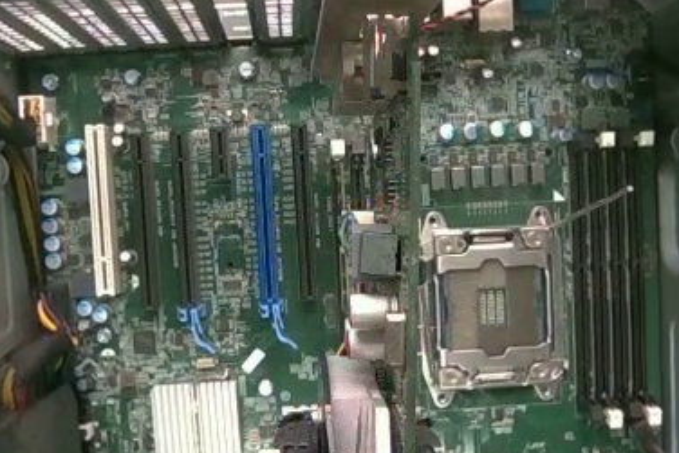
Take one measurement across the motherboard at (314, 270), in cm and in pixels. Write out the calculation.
True size ≈ 31.1 cm
Edges: (60, 290), (654, 244)
Apparent size = √((654 − 60)² + (290 − 244)²) = 596 px
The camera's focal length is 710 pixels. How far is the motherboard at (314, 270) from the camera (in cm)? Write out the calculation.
Distance from the camera = focal length × true size ÷ apparent size = 710 × 31.1 ÷ 596 = 37.0 cm
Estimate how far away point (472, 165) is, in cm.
36.9
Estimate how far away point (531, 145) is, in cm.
37.0
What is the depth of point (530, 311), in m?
0.372
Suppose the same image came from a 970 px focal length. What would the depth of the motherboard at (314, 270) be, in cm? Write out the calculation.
Distance from the camera = focal length × true size ÷ apparent size = 970 × 31.1 ÷ 596 = 50.6 cm
